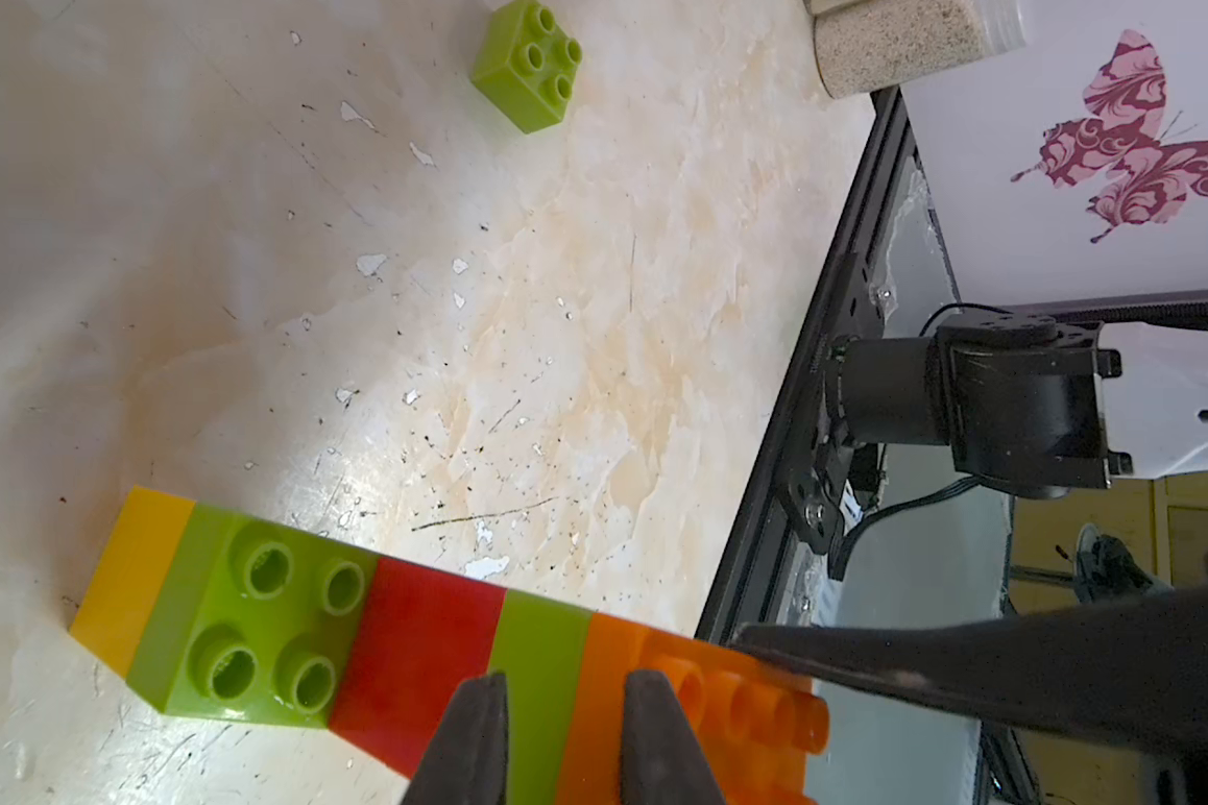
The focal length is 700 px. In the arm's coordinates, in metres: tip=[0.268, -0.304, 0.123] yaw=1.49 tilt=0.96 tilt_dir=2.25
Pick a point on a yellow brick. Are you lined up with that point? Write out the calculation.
Yellow brick: pixel (128, 578)
Spot straight below the gripper: (325, 627)
Error right in the image ≈ -0.025 m
Error up in the image ≈ 0.007 m
Image right, in the arm's axes = (cos(yaw), sin(yaw)) = (cos(1.49), sin(1.49)) = (0.081, 0.997)
Image up, in the arm's axes = (-sin(yaw), cos(yaw)) = (-0.997, 0.081)
Move = error right × image right + error up × image up = -0.025 × (0.081, 0.997) + 0.007 × (-0.997, 0.081) = (-0.009, -0.024) m
Target = tip + move = (0.268, -0.304) + (-0.009, -0.024) = (0.259, -0.328) m
Length of the move = √((-0.009)² + (-0.024)²) = 0.026 m
Lined up (within 0.02 m)? 0.026 ≥ 0.02, so no
